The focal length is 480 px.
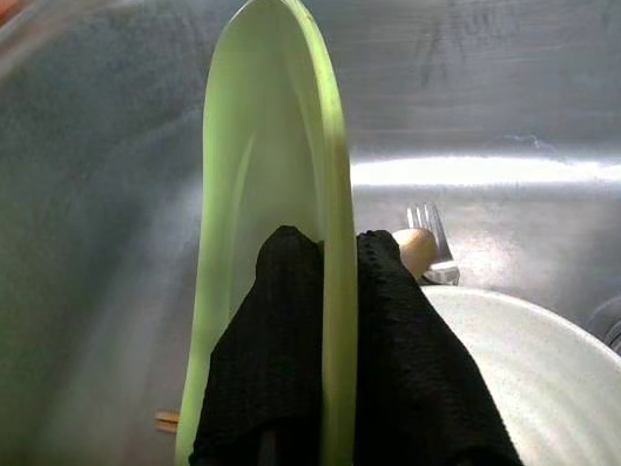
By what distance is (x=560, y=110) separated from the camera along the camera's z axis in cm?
32.3

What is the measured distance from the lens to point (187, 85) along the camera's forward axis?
298 mm

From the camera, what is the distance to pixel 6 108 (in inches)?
8.80

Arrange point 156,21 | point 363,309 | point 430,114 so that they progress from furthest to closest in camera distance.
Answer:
point 430,114
point 156,21
point 363,309

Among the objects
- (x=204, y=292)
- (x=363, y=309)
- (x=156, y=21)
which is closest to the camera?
(x=363, y=309)

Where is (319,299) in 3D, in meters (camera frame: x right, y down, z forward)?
(0.001, 0.010, 0.072)

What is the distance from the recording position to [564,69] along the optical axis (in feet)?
0.990

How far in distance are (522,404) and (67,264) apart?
26.3cm

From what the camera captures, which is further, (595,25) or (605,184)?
(605,184)

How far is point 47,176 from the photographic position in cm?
24.5

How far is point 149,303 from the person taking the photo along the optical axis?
30.7 centimetres

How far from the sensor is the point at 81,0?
26.4cm

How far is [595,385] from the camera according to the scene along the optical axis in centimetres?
24.7

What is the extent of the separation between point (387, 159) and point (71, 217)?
8.67 inches

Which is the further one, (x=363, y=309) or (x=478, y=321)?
(x=478, y=321)

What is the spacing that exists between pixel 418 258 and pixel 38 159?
23.9 cm

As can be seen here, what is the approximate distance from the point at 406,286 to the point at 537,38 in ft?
0.923

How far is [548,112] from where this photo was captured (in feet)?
1.064

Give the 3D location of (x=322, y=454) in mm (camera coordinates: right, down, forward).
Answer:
(1, 28, 61)

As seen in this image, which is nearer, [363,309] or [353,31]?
[363,309]

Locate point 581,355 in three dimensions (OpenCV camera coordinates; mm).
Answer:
(142, 64, 254)

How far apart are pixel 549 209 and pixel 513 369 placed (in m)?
0.129
